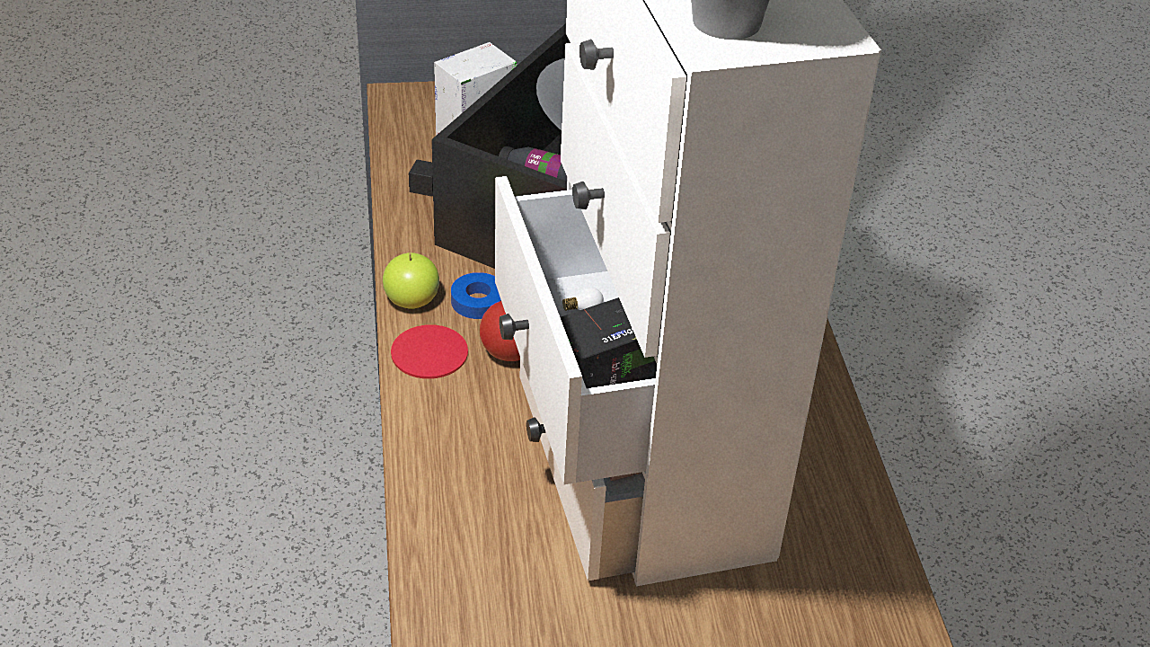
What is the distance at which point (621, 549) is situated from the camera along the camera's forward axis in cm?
156.6

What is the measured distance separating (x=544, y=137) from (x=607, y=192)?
0.753 metres

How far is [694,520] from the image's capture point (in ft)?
5.068

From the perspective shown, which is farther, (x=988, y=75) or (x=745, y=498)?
(x=988, y=75)

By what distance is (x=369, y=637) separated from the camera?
8.663 feet

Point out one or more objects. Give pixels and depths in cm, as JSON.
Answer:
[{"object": "coaster", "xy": [429, 351], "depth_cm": 184.8}]

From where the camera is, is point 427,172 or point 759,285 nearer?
point 759,285

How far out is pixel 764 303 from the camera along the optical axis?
1363 millimetres

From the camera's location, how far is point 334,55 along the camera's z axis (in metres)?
4.079

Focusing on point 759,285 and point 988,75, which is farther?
point 988,75

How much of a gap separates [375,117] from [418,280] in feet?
1.496

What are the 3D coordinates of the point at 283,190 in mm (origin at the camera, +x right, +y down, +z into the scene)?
(-700, -320, 3612)

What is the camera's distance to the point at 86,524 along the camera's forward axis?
2.807 metres

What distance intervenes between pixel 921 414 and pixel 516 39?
4.226 feet

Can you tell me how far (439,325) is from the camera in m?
1.885

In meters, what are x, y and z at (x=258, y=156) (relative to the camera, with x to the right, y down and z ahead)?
(-0.781, -0.411, 3.711)

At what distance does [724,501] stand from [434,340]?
1.609 ft

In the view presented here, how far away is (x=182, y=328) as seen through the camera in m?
3.226
